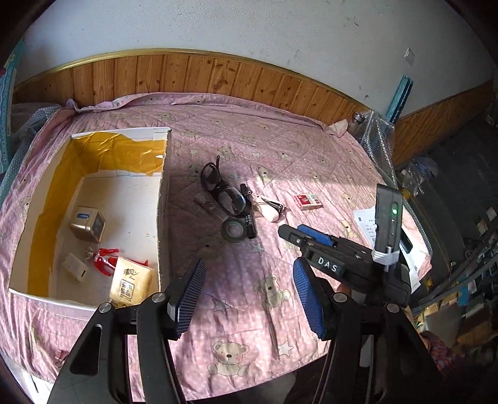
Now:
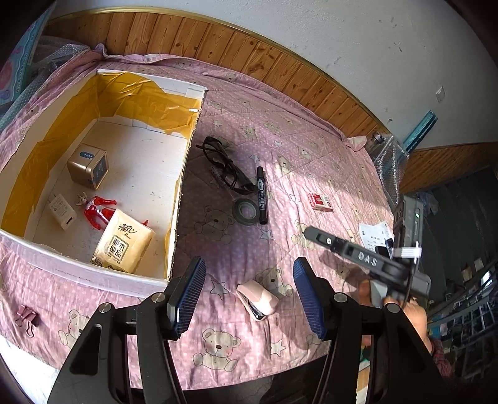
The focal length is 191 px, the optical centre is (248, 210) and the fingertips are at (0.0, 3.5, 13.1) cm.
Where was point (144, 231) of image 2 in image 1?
[144, 271]
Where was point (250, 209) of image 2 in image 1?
[237, 227]
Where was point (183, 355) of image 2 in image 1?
[199, 367]
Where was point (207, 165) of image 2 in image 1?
[190, 196]
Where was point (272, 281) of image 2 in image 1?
[269, 288]
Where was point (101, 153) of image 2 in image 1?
[95, 211]
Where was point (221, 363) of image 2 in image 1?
[233, 369]
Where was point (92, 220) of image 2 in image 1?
[102, 269]
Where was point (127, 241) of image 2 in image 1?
[132, 282]
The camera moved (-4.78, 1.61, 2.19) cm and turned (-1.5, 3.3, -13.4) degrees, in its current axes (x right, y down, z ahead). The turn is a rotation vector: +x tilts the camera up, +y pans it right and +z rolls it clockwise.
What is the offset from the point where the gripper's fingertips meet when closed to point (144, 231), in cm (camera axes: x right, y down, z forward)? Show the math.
Match in image 1: (144, 271)
Lens distortion: too large to triangulate
Depth ≈ 18.1 cm
Right of the camera ≈ -11.1 cm
Down from the camera ≈ 2.2 cm
Offset = (right, down, depth) − fingertips = (-11.1, 2.2, 18.1) − (0.0, 3.5, 13.1) = (-11.1, -1.3, 5.0) cm
Would the fingertips close on that exact spot? no
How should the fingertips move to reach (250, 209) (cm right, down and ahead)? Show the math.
Match in image 1: (237, 227)
Lens distortion: small
Without the rotation = (237, 227) rotated by (1.5, -3.3, 13.4) degrees = (223, 218)
Disparity in x = 223 − 250 = -27 px
Pixels from centre = 223 − 248 = -25 px
Depth = (focal length × move right − pixels from centre × move ahead) / disparity = (191 × (-4.78) − (-25) × 2.19) / (-27) = (-912.98 − (-54.75)) / (-27) = -858.23 / (-27) = 31.8 cm
Right of the camera = (x − centre x) × depth / focal length = (250 − 248) × 31.8 / 191 = 0.3 cm
Down from the camera = (y − centre y) × depth / focal length = (209 − 210) × 31.8 / 191 = -0.2 cm
Offset = (right, down, depth) − fingertips = (0.3, -0.2, 31.8) − (0.0, 3.5, 13.1) = (0.3, -3.7, 18.7) cm
Would the fingertips close on that exact spot? no
